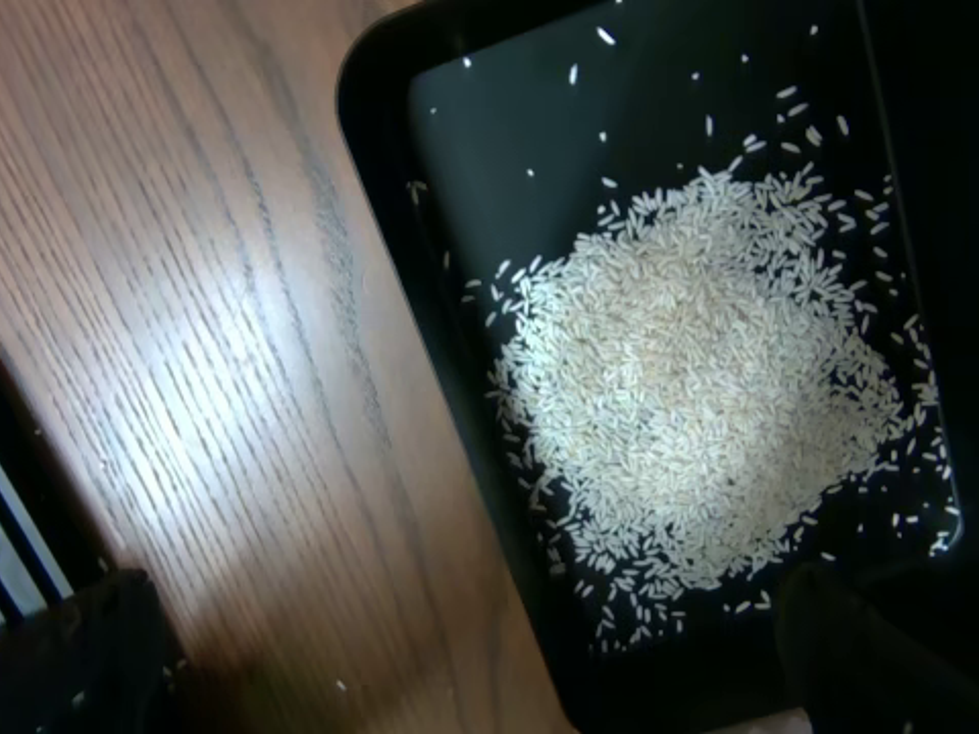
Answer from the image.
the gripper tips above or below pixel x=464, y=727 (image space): above
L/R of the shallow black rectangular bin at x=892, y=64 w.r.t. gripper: right
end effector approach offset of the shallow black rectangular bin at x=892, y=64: 173 mm
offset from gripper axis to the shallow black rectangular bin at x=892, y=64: right by 145 mm, up by 67 mm
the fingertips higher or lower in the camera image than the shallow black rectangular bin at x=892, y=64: lower
